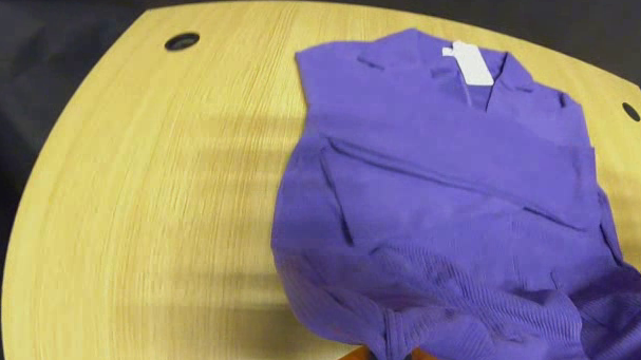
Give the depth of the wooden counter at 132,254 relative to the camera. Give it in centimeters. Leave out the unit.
30.8
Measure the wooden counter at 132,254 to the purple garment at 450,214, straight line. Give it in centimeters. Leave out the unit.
33.9
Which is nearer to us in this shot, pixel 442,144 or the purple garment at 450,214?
purple garment at 450,214
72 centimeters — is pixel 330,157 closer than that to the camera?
Yep
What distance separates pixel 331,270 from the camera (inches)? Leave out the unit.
11.5
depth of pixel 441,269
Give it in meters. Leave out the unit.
0.290
